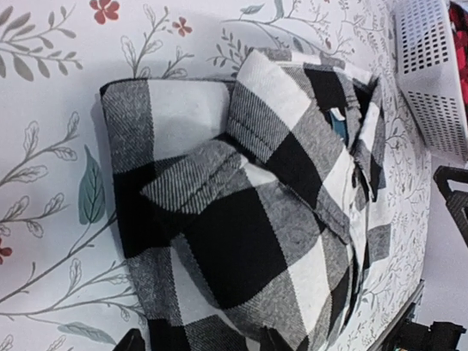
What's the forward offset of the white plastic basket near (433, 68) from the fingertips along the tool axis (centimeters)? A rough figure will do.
27cm forward.

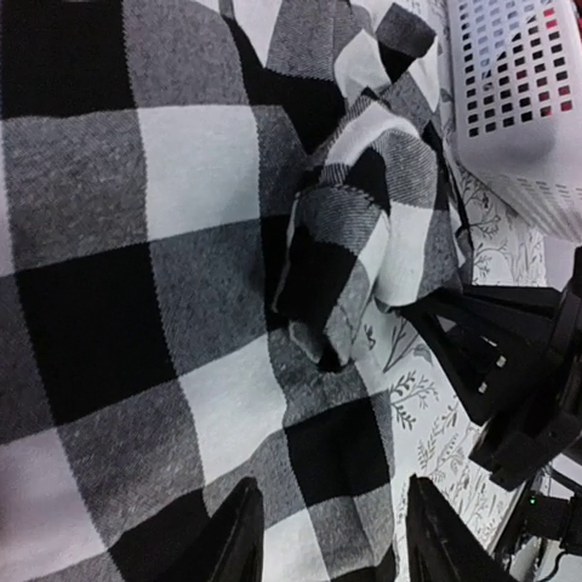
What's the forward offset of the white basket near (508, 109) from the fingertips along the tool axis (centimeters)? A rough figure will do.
20cm forward.

